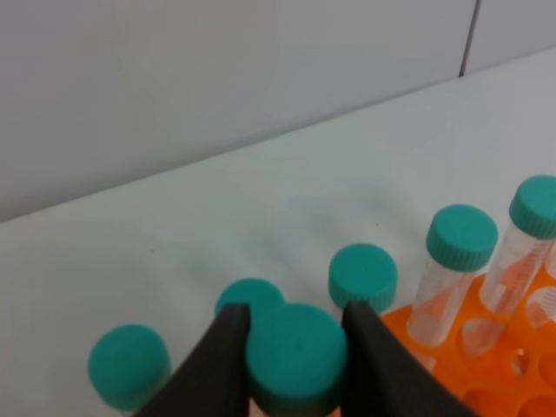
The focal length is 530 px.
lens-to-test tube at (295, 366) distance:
9.4 cm
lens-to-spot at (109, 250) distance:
32.9 cm
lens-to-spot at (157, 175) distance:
37.8 cm
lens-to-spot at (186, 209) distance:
35.4 cm
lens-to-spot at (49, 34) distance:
29.7 cm
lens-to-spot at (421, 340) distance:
23.2 cm
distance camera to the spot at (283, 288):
31.1 cm
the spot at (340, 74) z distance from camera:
40.7 cm
